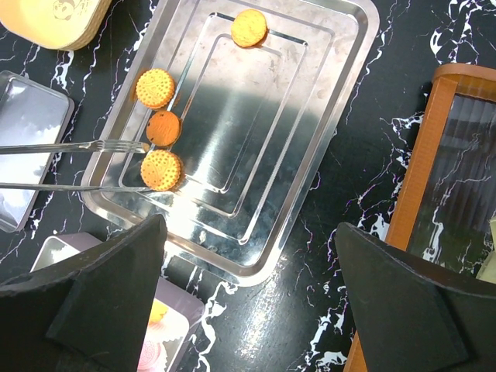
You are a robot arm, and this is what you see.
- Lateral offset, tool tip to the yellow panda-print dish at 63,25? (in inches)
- 9.8 in to the left or so.
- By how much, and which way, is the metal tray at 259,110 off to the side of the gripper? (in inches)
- 0.5 in to the right or so.
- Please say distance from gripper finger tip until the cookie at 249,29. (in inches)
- The cookie at 249,29 is 11.4 in away.
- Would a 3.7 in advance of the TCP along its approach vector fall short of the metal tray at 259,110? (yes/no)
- yes
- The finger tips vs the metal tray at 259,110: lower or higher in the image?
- In the image, the finger tips appear lower than the metal tray at 259,110.
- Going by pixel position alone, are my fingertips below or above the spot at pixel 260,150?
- In the photo, the fingertips are below the spot at pixel 260,150.
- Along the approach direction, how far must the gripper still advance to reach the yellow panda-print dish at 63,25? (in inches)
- That'd be 13.6 in.
